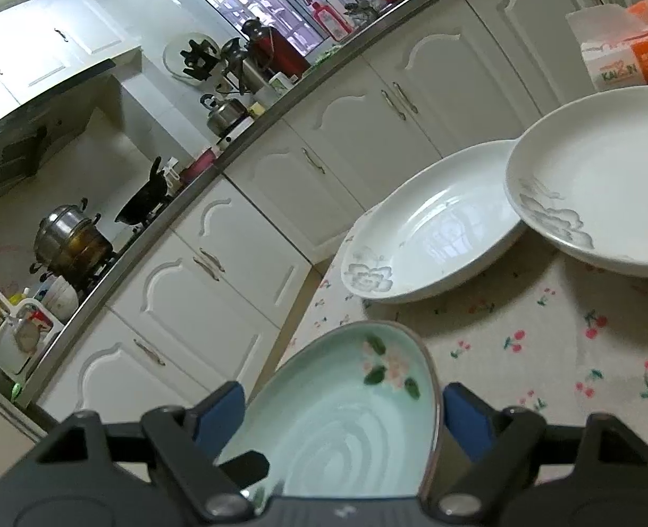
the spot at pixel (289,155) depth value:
1.41 m
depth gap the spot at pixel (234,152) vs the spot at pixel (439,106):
0.34 m
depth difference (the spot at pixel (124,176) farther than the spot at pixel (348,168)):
0.31 m
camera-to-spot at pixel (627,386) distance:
0.12 m
